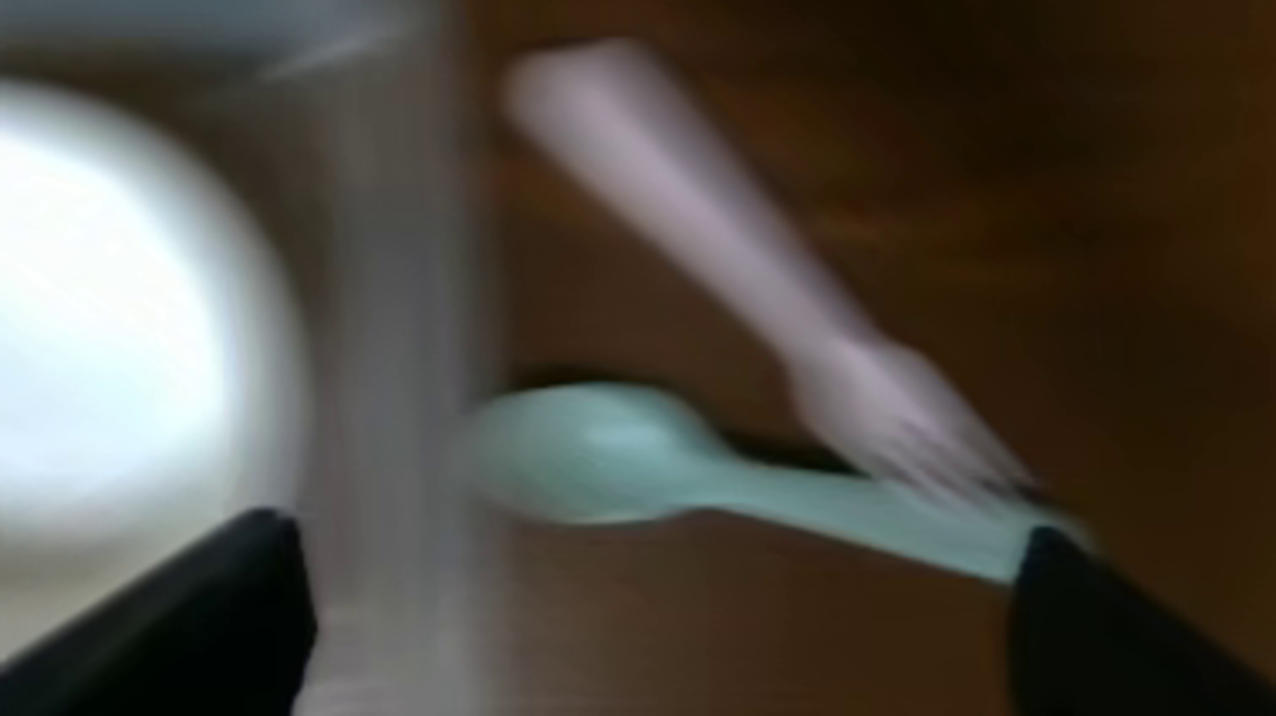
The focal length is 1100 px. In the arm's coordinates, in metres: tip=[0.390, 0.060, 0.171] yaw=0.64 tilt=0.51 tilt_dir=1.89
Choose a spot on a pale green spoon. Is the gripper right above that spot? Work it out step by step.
Pale green spoon: at (599, 454)
Where the gripper would land: (520, 386)
Gap right in the image ~ 0.019 m
Gap up in the image ~ -0.015 m
Image right, in the arm's axes = (cos(yaw), sin(yaw)) = (cos(0.64), sin(0.64)) = (0.802, 0.597)
Image up, in the arm's axes = (-sin(yaw), cos(yaw)) = (-0.597, 0.802)
Move = gap right * image right + gap up * image up = 0.019 * (0.802, 0.597) + (-0.015) * (-0.597, 0.802) = (0.024, -0.001) m
Goal = tip + move = (0.390, 0.060) + (0.024, -0.001) = (0.414, 0.059) m
Distance to move = sqrt(0.024**2 + (-0.001)**2) = 0.024 m
Lined up (within 0.02 m)? 0.024 >= 0.02, so no
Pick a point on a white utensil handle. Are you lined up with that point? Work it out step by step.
White utensil handle: at (599, 106)
Where the gripper would land: (520, 386)
Gap right in the image ~ 0.019 m
Gap up in the image ~ 0.071 m
Image right, in the arm's axes = (cos(yaw), sin(yaw)) = (cos(0.64), sin(0.64)) = (0.802, 0.597)
Image up, in the arm's axes = (-sin(yaw), cos(yaw)) = (-0.597, 0.802)
Move = gap right * image right + gap up * image up = 0.019 * (0.802, 0.597) + 0.071 * (-0.597, 0.802) = (-0.027, 0.068) m
Goal = tip + move = (0.390, 0.060) + (-0.027, 0.068) = (0.363, 0.128) m
Distance to move = sqrt((-0.027)**2 + 0.068**2) = 0.073 m
Lined up (within 0.02 m)? 0.073 >= 0.02, so no
